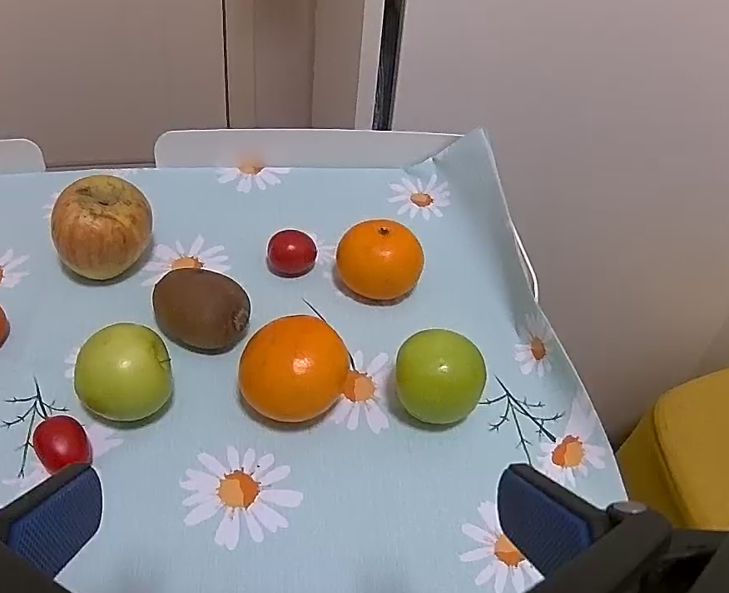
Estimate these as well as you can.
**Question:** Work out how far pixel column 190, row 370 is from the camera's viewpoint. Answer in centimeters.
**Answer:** around 36.2 centimeters

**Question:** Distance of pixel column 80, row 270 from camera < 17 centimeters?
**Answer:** no

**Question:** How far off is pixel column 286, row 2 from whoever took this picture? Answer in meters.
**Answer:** around 1.223 meters

